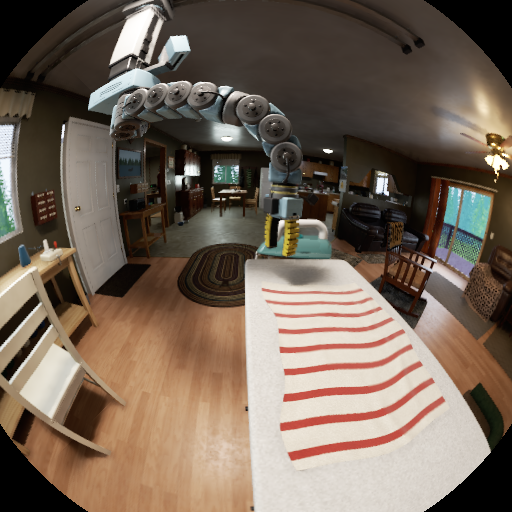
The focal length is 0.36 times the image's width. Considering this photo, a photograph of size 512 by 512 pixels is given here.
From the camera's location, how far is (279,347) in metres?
0.283

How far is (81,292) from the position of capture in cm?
103.3

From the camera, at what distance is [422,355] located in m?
0.220

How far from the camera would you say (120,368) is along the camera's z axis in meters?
0.896

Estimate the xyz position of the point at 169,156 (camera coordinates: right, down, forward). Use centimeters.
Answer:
(-217.1, -249.7, 381.5)

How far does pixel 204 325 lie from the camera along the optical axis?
145.0cm

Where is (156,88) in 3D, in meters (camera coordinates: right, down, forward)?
(-0.252, -0.425, 0.279)

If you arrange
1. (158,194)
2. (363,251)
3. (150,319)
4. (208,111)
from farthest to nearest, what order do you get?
(158,194), (363,251), (150,319), (208,111)

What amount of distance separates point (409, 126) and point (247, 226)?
4.080 m

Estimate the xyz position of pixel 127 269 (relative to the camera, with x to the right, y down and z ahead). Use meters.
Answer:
(-1.858, 0.195, 2.218)

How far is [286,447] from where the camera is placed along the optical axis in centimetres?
12.7

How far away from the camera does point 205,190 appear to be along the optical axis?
7.218 metres

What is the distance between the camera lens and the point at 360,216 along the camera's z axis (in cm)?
337.6

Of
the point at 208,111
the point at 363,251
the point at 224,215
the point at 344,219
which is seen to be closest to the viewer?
the point at 208,111

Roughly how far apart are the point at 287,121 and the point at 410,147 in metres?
4.383

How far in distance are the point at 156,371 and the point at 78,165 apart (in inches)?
85.79

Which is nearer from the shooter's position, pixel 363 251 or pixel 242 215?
pixel 363 251

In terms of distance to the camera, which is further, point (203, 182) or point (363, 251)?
point (203, 182)

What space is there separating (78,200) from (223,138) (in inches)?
164.02

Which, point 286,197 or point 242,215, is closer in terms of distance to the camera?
point 286,197

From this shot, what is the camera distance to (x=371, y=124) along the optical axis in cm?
212.9

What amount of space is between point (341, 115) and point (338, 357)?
10.851 ft

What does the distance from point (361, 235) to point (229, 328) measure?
2.848 metres
